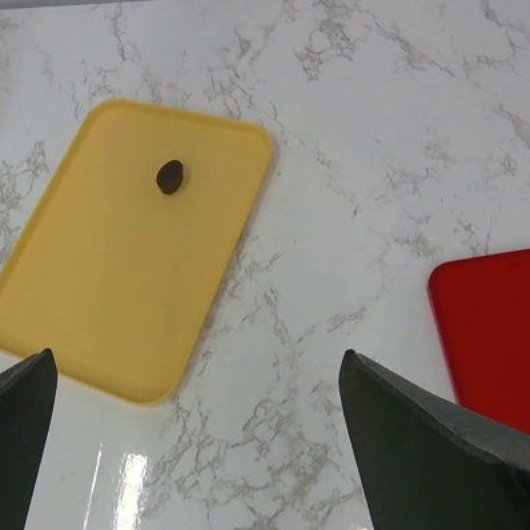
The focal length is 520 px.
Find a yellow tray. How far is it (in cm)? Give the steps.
Pixel: (113, 272)
Opposite edges: (68, 375), (177, 111)
Apparent span = √((177 − 68)² + (375 − 111)²) = 286 px
Real span ≈ 30.6 cm
Distance from the camera = focal length × real span / apparent span = 520 × 30.6 / 286 = 55.6 cm
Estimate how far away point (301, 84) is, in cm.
56.1
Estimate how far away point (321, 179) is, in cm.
51.2
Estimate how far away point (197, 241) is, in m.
0.509
